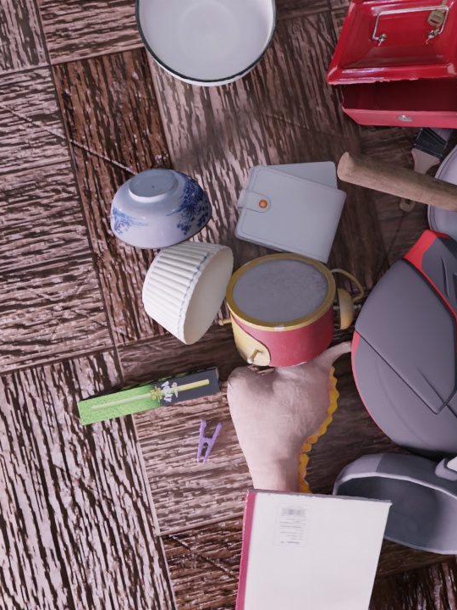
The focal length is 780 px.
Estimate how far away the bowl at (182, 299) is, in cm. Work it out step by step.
Opposite edges: (188, 240), (188, 344)
Real span ≈ 11.3 cm
Apparent span = 344 - 240 = 104 px
Depth = focal length × real span / apparent span = 780 × 11.3 / 104 = 84.8 cm
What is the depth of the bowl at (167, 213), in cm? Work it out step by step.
Opposite edges: (110, 209), (212, 209)
Real span ≈ 11.0 cm
Apparent span = 212 - 110 = 102 px
Depth = focal length × real span / apparent span = 780 × 11.0 / 102 = 84.1 cm
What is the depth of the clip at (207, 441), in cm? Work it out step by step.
Opposite edges: (205, 419), (197, 462)
Real span ≈ 5.0 cm
Apparent span = √((205 - 197)² + (462 - 419)²) = 44 px
Depth = focal length × real span / apparent span = 780 × 5.0 / 44 = 88.6 cm
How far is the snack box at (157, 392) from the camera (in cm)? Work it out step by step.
Opposite edges: (78, 413), (218, 379)
Real span ≈ 15.9 cm
Apparent span = √((218 - 78)² + (413 - 379)²) = 144 px
Depth = focal length × real span / apparent span = 780 × 15.9 / 144 = 86.1 cm
